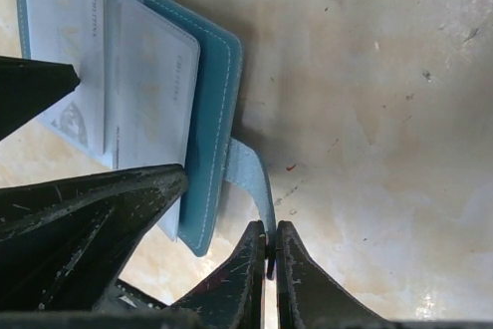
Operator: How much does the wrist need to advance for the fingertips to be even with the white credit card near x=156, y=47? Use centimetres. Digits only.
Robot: 6.7
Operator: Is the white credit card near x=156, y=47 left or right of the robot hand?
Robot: left
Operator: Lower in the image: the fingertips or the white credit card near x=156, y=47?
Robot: the fingertips
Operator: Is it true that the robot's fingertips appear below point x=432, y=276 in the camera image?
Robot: no
